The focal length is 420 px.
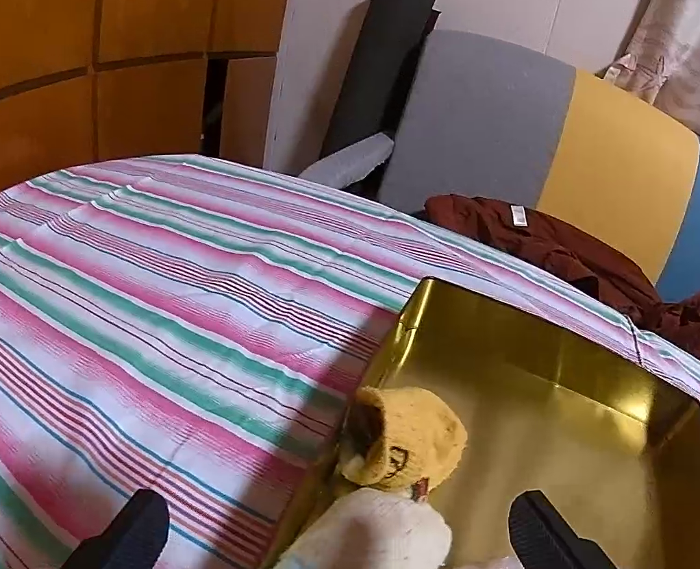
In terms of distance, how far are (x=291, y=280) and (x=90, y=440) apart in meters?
0.225

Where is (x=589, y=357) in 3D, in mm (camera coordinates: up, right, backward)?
(-51, 198, -304)

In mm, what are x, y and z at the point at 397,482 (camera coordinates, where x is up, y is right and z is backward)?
(-95, 24, -186)

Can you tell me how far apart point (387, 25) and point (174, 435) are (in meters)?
1.151

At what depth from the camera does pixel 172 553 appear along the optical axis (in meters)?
0.160

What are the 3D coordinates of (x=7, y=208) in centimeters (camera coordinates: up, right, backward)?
(13.7, -47.1, -44.2)

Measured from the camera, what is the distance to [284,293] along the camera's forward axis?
1.187 feet

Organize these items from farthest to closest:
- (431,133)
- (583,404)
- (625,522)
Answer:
(431,133) → (583,404) → (625,522)

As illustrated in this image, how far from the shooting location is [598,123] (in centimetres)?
85.1

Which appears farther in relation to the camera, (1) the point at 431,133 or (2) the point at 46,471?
(1) the point at 431,133

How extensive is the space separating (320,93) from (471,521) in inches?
53.79

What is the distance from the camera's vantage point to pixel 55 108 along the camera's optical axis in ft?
1.926

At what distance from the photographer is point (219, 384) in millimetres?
263

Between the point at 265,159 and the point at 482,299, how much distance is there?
1.321 metres

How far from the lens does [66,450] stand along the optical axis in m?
0.191

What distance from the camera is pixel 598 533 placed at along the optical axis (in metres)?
0.206

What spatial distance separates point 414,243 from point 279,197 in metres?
0.186

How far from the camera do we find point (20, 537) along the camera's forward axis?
5.43 inches

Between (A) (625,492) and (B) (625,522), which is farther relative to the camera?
(A) (625,492)

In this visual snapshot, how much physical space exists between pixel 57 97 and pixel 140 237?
46.7 centimetres

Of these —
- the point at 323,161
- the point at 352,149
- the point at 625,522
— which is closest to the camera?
the point at 625,522

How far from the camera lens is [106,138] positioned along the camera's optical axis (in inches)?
29.29

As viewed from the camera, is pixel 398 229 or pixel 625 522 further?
pixel 398 229
